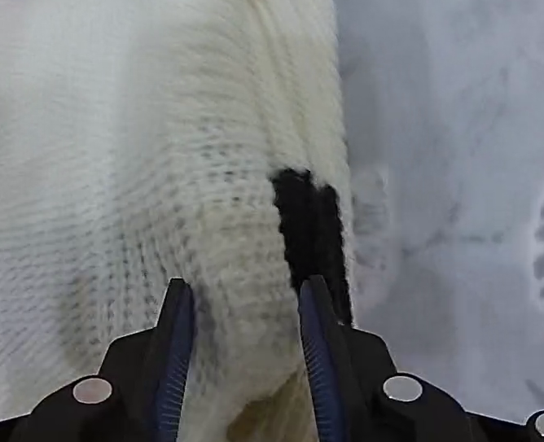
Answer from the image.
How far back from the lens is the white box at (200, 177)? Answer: There isn't a white box in this view.
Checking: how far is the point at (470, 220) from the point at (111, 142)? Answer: A string stretched from the point at (470, 220) to the point at (111, 142) would measure 5.0 inches.
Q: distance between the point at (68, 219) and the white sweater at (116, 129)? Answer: A straight line from the point at (68, 219) to the white sweater at (116, 129) would be 1.3 inches long.
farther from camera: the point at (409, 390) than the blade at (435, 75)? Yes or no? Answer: I can't spot any blade.
